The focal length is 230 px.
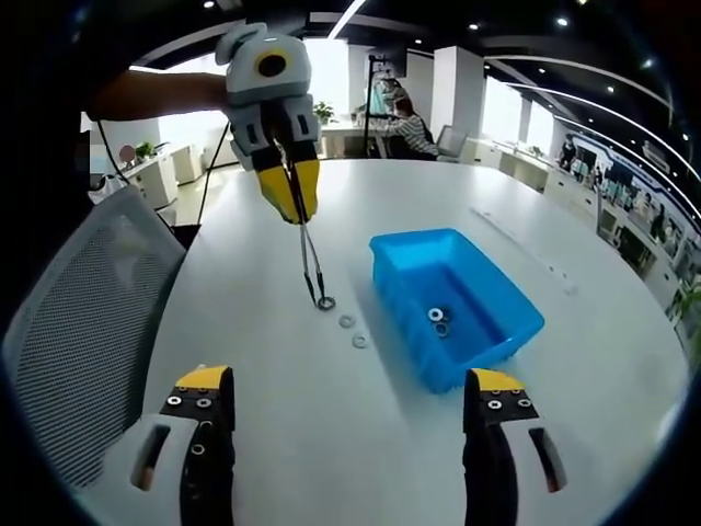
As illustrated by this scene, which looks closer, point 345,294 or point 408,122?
point 345,294

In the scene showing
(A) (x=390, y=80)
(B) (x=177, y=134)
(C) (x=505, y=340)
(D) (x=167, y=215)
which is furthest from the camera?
(B) (x=177, y=134)

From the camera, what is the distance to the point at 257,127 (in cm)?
15.8

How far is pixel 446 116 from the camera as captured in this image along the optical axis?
10.726ft

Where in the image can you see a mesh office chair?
(78,317)

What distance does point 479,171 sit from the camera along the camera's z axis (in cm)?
80.8

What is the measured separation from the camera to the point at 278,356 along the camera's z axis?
18.9cm

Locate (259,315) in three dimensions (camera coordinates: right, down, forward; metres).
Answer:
(-0.097, 0.049, 0.225)

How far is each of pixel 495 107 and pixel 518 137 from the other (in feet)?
3.342

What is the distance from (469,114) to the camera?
3.145 metres

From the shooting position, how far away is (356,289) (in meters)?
0.259

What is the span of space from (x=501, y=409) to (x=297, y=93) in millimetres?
280

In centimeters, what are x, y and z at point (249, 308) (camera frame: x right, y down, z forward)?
(-11.1, 4.4, 23.1)

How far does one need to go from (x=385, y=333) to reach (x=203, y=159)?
15.827 feet

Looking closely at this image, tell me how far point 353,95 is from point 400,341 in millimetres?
4193

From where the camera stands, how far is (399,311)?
20.7 cm

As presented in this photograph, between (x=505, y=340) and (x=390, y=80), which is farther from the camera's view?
(x=390, y=80)

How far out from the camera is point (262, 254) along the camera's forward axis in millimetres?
308
